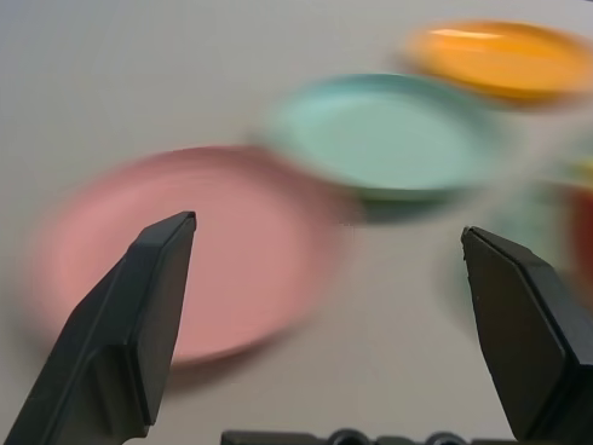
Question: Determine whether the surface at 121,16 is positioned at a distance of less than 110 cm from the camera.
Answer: yes

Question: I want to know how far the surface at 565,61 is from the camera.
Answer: Depth: 51.8 cm.

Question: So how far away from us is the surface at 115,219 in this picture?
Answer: Depth: 33.2 cm.

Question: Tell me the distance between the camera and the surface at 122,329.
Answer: The camera is 8.1 cm from the surface at 122,329.

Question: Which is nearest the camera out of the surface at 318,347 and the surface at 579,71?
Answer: The surface at 318,347 is closer.

